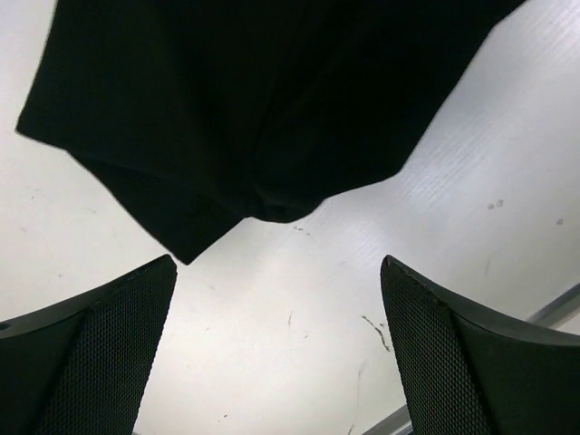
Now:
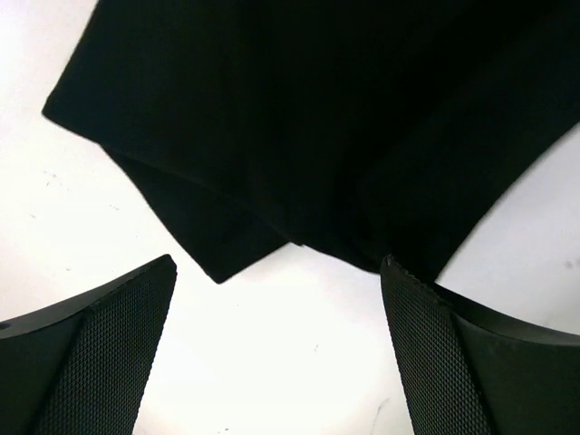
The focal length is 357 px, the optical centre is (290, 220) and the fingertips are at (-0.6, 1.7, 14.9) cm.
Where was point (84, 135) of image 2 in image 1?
[53, 143]
